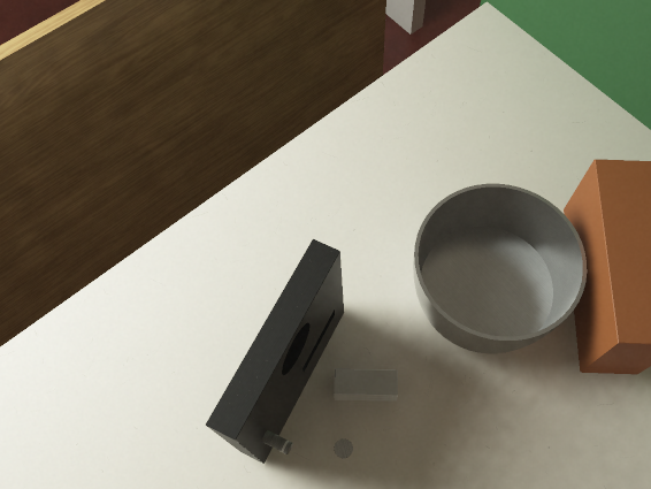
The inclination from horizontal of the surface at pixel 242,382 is 0 degrees.
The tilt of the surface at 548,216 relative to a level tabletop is 87 degrees.
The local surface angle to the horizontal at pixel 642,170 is 0 degrees.
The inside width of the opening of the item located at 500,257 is 7.2 inches.
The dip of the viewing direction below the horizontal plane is 64 degrees.
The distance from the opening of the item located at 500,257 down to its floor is 3.2 inches.
